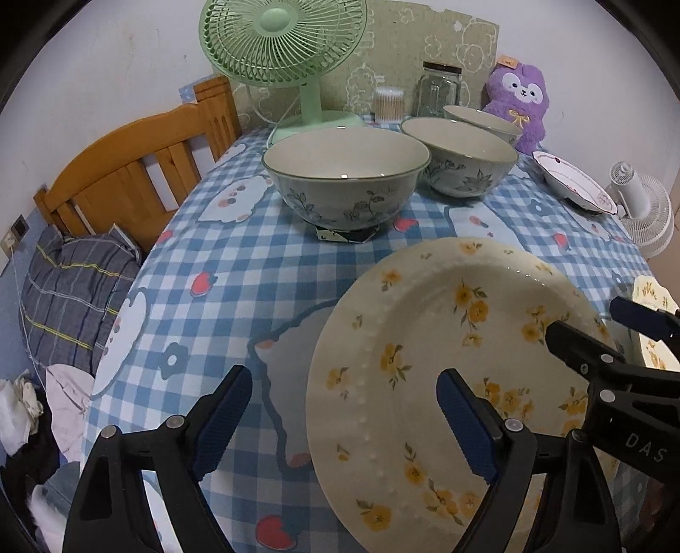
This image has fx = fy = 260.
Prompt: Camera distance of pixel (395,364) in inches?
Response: approximately 5.2 inches

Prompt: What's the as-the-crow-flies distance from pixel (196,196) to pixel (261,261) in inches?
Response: approximately 7.0 inches

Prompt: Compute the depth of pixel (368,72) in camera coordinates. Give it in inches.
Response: approximately 14.7 inches

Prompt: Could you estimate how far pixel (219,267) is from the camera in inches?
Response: approximately 8.0 inches

